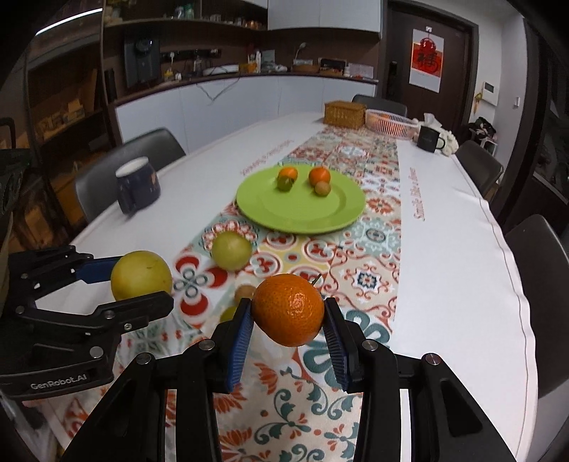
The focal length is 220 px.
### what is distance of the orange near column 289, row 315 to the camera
9.7 cm or so.

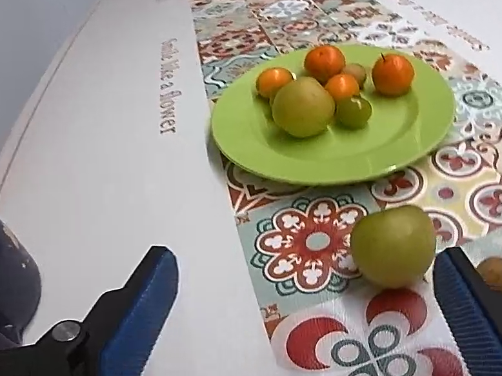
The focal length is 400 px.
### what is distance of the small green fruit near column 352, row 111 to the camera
32.8 cm or so.

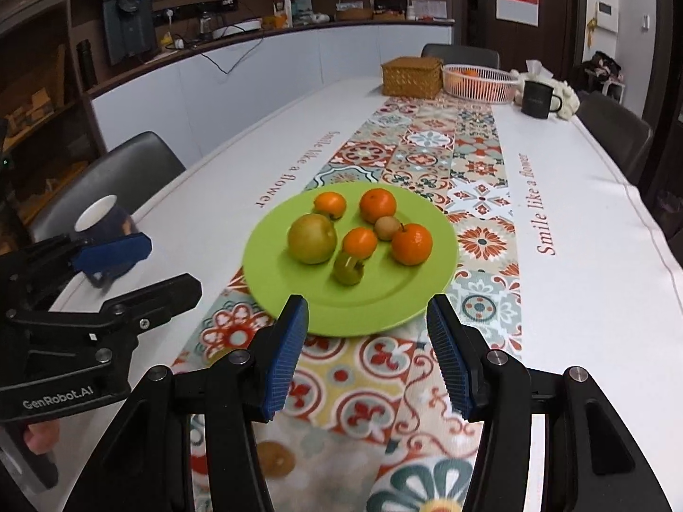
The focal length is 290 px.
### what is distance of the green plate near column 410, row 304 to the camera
23.2 cm or so.

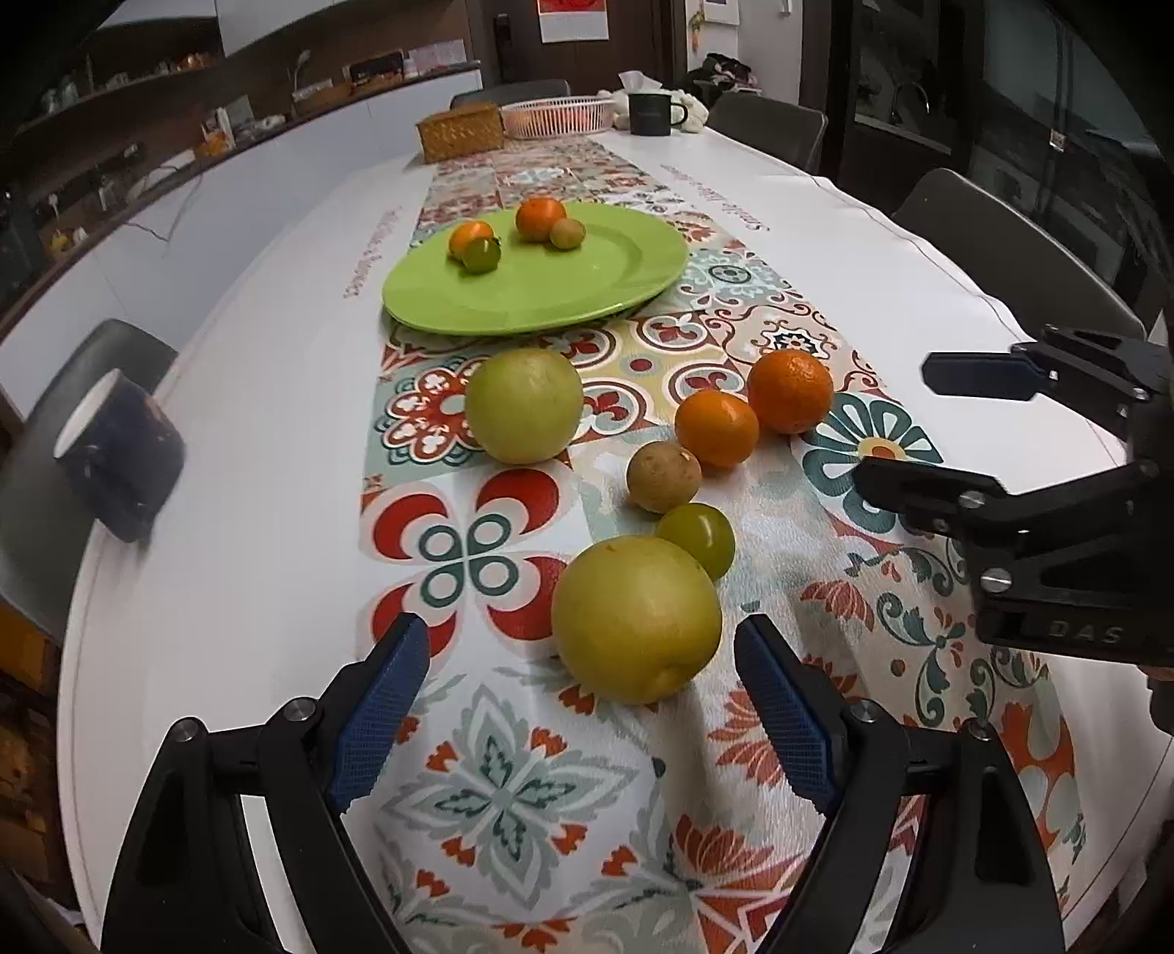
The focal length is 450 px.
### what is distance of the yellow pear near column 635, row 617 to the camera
10.9 cm or so.

